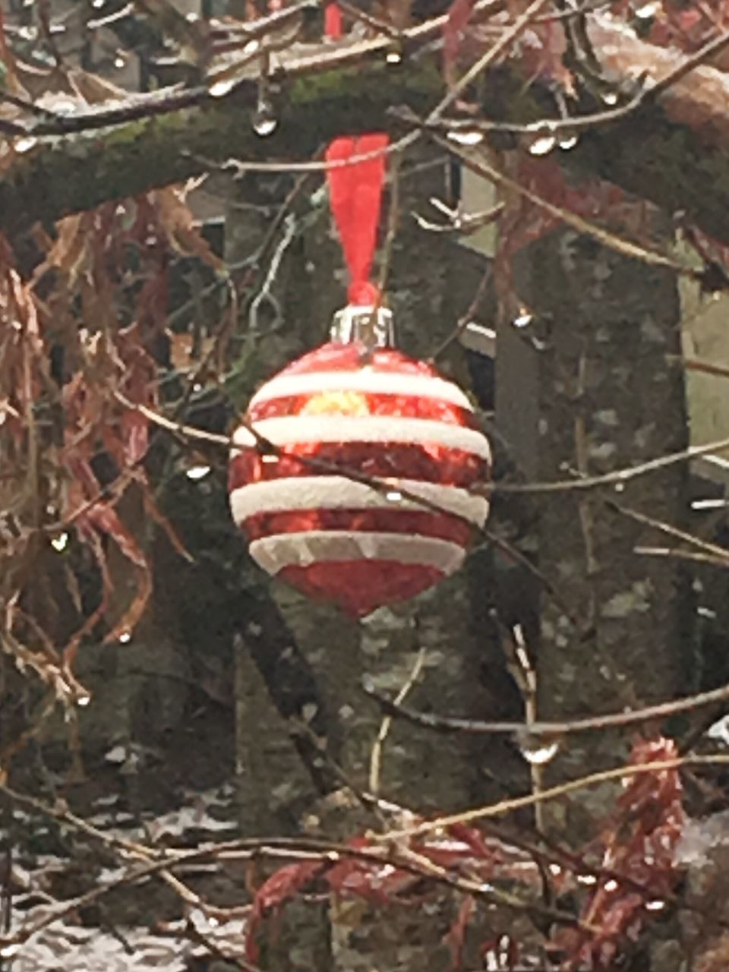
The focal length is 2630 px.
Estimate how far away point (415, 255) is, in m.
1.086
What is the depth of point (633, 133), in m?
0.615
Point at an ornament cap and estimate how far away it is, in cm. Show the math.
Pixel: (364, 326)
Edges: (332, 323), (394, 329)
Size in the image = sqrt((394 - 332)^2 + (329 - 323)^2) = 62 px
Physical size ≈ 1.8 cm
Distance = focal length * physical size / size in the image = 2630 * 1.8 / 62 = 76.4 cm
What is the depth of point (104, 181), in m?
0.659
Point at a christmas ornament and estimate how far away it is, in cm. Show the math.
Pixel: (361, 437)
Edges: (336, 9), (361, 611)
Size in the image = sqrt((361 - 336)^2 + (611 - 9)^2) = 603 px
Physical size ≈ 16.5 cm
Distance = focal length * physical size / size in the image = 2630 * 16.5 / 603 = 72.0 cm
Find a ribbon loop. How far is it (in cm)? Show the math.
Pixel: (358, 204)
Edges: (354, 136), (360, 305)
Size in the image = sqrt((360 - 354)^2 + (305 - 136)^2) = 169 px
Physical size ≈ 4.7 cm
Distance = focal length * physical size / size in the image = 2630 * 4.7 / 169 = 73.1 cm
